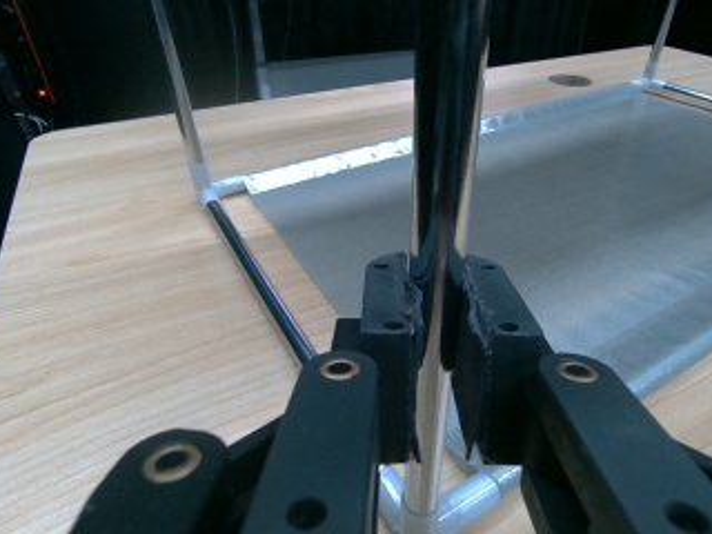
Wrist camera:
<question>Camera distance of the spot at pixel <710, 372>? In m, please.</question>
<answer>0.20 m.</answer>
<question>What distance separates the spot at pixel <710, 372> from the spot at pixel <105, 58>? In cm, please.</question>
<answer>184 cm.</answer>
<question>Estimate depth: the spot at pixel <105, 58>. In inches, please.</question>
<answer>63 in.</answer>
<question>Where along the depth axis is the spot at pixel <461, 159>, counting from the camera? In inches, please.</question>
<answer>3 in.</answer>
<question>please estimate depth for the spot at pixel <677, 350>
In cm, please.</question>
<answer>21 cm.</answer>
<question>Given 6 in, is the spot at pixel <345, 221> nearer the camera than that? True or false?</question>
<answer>False.</answer>
